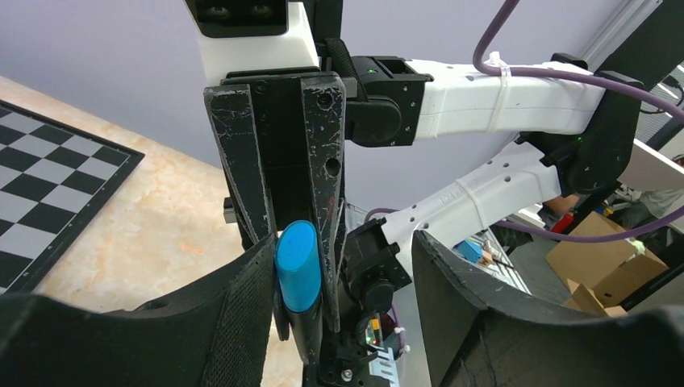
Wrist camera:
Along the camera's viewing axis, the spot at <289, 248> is 13.9 centimeters out.
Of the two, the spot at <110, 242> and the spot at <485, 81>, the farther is the spot at <110, 242>.
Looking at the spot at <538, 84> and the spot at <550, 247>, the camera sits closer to the spot at <538, 84>.
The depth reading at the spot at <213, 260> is 45.8 centimeters.
